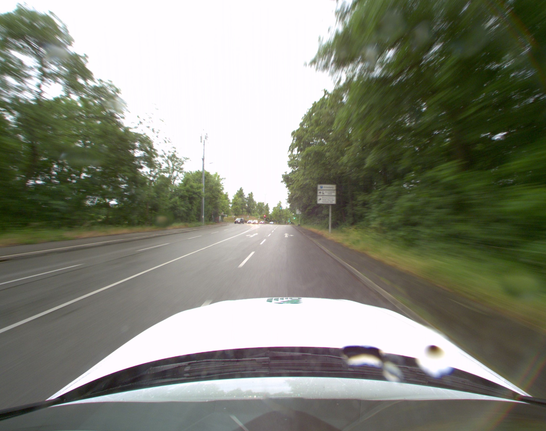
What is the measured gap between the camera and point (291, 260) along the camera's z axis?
25.0 ft

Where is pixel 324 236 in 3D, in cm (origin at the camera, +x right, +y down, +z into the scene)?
(393, 157, 1608)

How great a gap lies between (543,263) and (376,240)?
6.13m

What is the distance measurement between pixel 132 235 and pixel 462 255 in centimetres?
2085

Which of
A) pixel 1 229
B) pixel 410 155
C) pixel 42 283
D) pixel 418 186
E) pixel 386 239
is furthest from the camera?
pixel 1 229

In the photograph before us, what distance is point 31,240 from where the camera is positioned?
39.4 ft

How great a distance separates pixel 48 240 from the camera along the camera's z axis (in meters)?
12.7

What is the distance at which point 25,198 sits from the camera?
557 inches

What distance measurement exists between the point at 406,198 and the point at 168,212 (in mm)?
32917

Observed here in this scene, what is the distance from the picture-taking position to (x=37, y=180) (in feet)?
55.1

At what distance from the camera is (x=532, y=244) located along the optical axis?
3643 mm

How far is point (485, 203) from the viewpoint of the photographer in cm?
449

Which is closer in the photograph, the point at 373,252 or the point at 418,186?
the point at 418,186

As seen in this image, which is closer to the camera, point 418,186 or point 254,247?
point 418,186

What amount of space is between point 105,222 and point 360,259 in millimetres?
23987

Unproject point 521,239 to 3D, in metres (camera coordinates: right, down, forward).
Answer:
(4.73, 0.45, 3.90)

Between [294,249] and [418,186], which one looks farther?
[294,249]

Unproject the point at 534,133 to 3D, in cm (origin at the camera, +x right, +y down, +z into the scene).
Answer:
(616, -191, 482)

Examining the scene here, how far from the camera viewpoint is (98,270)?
6.62 meters

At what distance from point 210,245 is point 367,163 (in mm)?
9287

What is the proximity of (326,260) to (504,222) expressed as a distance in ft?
15.2

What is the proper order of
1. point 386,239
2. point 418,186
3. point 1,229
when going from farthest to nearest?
point 1,229
point 386,239
point 418,186

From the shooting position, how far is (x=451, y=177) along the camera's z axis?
482 centimetres
